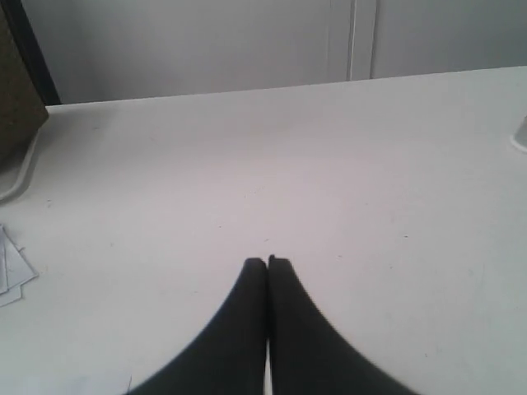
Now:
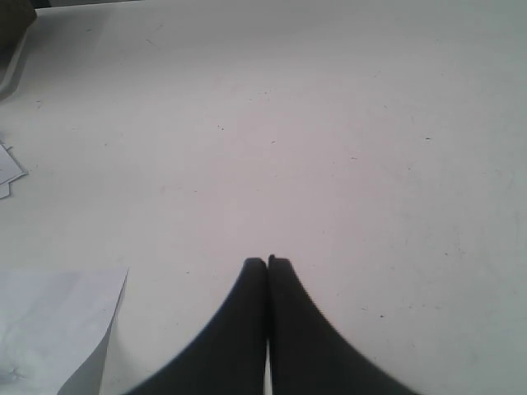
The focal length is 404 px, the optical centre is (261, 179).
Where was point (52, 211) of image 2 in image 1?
[60, 314]
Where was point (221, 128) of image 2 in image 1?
[217, 226]
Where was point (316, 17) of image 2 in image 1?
[302, 115]
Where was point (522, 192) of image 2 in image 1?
[489, 290]
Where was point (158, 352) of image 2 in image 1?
out of view
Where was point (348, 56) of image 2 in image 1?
[331, 153]
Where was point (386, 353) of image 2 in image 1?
out of view
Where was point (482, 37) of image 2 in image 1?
[449, 135]
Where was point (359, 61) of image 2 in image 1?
[341, 158]
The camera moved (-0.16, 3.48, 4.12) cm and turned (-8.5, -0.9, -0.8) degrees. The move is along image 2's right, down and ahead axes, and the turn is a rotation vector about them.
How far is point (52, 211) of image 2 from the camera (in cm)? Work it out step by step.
Match in image 1: (60, 314)
Lens distortion: small
Without the rotation = (60, 314) rotated by (8.5, 0.9, 0.8) degrees = (74, 247)
Shift in y = 247 - 211 = 36 px
Pixels from centre = 247 - 179 = 68 px
Depth = (focal length * move down - pixels from centre * move ahead) / shift = (404 * 3.48 - 68 * 4.12) / 36 = (1405.92 - 280.16) / 36 = 1125.76 / 36 = 31.3 cm
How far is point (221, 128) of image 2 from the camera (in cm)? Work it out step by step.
Match in image 1: (217, 226)
Lens distortion: small
Without the rotation = (217, 226) rotated by (8.5, 0.9, 0.8) degrees = (223, 165)
Shift in y = 165 - 128 = 37 px
Pixels from centre = 165 - 179 = -14 px
Depth = (focal length * move down - pixels from centre * move ahead) / shift = (404 * 3.48 - (-14) * 4.12) / 37 = (1405.92 - (-57.68)) / 37 = 1463.6 / 37 = 39.6 cm
